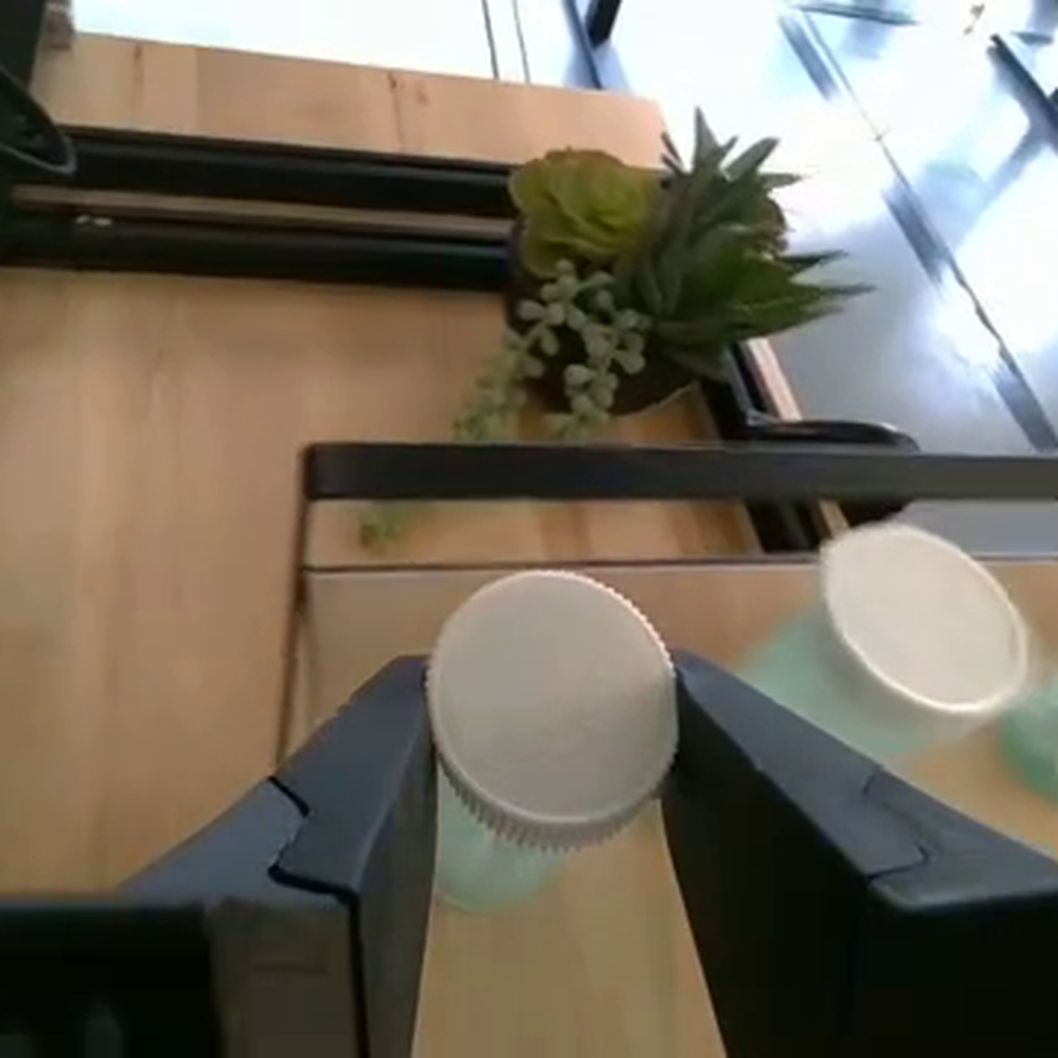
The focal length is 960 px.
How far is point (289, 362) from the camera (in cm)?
39.8
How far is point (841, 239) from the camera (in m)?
2.121
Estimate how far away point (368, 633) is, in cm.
16.7
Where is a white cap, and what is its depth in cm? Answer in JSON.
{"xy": [551, 689], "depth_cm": 9.5}
